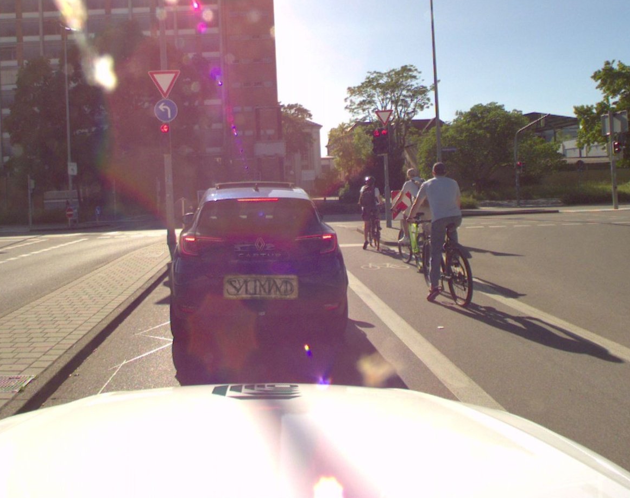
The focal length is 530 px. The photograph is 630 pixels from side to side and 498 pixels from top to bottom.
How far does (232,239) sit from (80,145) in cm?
4657

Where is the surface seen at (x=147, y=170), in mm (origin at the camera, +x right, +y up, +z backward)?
(-16563, 7522, -48990)

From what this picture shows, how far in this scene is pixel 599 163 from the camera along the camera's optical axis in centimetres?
5923

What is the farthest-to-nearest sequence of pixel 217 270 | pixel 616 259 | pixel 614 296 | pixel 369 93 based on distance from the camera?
pixel 369 93
pixel 616 259
pixel 614 296
pixel 217 270

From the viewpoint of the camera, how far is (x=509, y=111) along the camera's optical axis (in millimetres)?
44615

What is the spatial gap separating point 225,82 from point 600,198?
54.1 metres

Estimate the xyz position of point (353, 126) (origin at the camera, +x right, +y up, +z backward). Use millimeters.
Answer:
(4604, 15957, -68724)

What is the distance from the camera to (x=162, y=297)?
736 centimetres

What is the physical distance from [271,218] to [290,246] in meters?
0.33

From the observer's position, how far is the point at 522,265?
10.3 m

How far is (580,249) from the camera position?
1253 cm

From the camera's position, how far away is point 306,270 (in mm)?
5061

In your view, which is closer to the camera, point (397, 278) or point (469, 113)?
point (397, 278)

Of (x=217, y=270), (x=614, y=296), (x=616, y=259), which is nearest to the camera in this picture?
(x=217, y=270)

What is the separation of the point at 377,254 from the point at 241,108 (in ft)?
228

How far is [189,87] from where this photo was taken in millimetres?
51917

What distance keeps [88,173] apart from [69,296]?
152 feet

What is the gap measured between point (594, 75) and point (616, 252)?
4533 centimetres

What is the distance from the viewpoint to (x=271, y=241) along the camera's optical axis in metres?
4.98

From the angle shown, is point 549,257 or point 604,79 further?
point 604,79

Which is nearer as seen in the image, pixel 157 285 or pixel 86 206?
pixel 157 285

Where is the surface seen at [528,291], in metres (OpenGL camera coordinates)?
(2.90, -0.54, -7.95)

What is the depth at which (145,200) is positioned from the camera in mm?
55026
